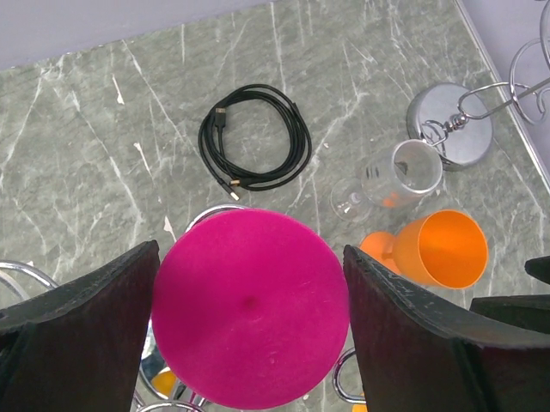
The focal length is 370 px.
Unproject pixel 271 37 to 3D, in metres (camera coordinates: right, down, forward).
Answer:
(-0.005, -0.267, 0.588)

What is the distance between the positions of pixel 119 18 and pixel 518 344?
588 millimetres

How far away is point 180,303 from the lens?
137mm

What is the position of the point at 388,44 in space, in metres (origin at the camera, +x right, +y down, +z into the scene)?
(0.192, -0.273, 0.628)

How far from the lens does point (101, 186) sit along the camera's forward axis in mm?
496

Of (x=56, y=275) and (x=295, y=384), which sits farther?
(x=56, y=275)

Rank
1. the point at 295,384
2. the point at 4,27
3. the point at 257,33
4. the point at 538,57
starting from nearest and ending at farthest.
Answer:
the point at 295,384 → the point at 4,27 → the point at 257,33 → the point at 538,57

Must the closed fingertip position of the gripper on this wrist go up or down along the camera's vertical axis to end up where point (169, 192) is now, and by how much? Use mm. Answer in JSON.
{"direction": "up", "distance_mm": 37}

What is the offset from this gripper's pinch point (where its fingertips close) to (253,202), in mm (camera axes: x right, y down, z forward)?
(-23, -23, 383)

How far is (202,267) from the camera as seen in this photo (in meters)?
0.138

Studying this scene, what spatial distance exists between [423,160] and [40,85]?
0.510 metres

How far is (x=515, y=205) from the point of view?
617mm

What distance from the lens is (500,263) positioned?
1.938 feet

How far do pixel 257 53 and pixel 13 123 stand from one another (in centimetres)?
36.0

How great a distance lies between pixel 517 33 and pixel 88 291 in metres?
0.790

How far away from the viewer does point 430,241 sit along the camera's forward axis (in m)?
0.464

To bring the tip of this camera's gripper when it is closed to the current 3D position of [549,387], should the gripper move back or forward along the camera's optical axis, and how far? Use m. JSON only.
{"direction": "back", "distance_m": 0.103}

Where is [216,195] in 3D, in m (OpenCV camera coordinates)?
(-0.082, -0.015, 0.524)

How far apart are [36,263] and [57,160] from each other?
13.9 centimetres

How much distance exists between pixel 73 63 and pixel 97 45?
0.140 feet

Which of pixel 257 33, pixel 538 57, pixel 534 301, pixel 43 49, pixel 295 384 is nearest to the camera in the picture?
pixel 295 384

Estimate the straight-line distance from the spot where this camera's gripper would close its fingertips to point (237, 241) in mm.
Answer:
13

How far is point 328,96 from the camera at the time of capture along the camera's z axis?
1.926 feet

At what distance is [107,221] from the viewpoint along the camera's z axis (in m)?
0.490

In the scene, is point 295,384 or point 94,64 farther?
point 94,64

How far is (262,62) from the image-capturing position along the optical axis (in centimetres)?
57.6

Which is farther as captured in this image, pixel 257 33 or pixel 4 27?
pixel 257 33
